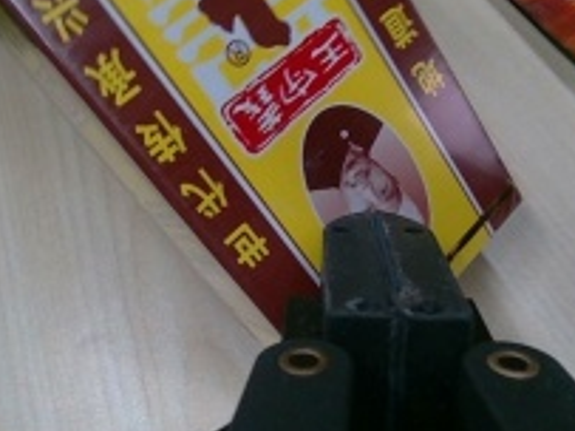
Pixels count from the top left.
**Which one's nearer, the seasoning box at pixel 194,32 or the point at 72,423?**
the seasoning box at pixel 194,32

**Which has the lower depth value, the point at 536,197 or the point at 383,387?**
the point at 383,387

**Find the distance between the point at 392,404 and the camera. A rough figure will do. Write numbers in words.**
seventy-eight millimetres

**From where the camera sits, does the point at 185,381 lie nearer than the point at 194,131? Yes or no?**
no

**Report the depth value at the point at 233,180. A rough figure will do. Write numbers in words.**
one hundred thirteen millimetres

